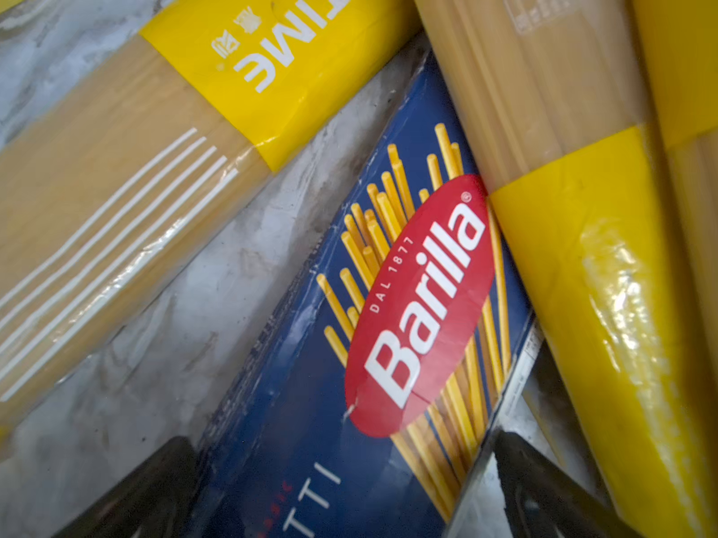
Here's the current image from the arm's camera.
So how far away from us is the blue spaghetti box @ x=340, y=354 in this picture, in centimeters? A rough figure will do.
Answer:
Its depth is about 9 cm.
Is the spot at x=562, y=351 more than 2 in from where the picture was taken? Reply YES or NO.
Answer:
YES
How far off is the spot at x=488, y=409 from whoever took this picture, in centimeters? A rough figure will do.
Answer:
The spot at x=488, y=409 sits about 9 cm away.
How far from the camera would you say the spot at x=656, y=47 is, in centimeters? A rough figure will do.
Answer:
The camera is 8 cm from the spot at x=656, y=47.
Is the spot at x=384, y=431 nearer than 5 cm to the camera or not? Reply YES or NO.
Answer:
NO
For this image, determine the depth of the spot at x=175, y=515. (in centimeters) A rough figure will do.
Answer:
About 8 cm from the camera.
